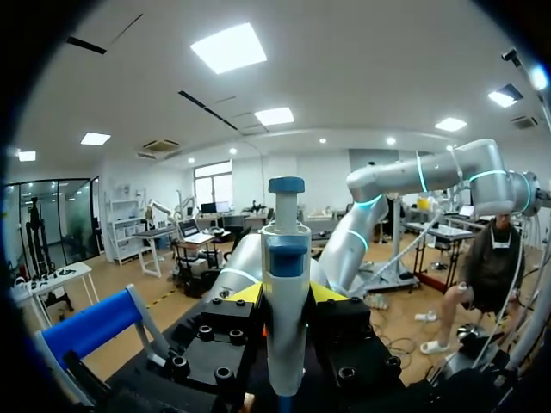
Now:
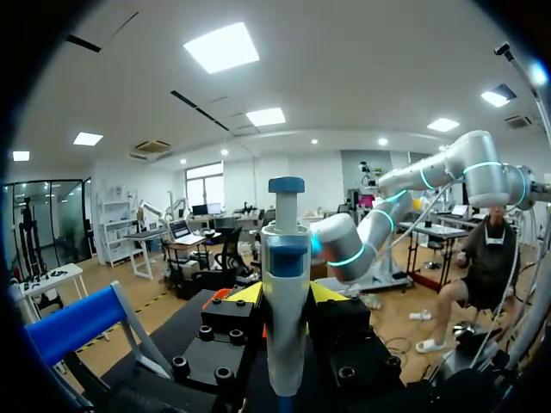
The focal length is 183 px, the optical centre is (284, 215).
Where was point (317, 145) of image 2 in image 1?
[325, 144]
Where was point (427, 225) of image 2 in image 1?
[434, 226]
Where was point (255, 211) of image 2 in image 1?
[263, 209]
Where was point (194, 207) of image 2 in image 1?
[202, 205]
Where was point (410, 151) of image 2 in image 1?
[418, 150]
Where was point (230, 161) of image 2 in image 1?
[238, 160]
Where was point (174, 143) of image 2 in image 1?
[182, 142]
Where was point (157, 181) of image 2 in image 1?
[166, 180]
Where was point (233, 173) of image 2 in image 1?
[242, 171]
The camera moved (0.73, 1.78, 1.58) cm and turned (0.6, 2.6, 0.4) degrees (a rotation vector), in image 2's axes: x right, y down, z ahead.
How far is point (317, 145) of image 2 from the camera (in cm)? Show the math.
Match in image 1: (325, 144)
Lens distortion: small
With the camera's turn undone = (325, 144) rotated by (-0.6, -2.6, -0.4) degrees = (316, 147)
Disparity in y = 147 − 145 = 2 px, too small to triangulate
Depth ≈ 462.6 cm
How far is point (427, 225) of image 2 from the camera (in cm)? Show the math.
Match in image 1: (434, 226)
Lens distortion: too large to triangulate
Depth ≈ 184.5 cm
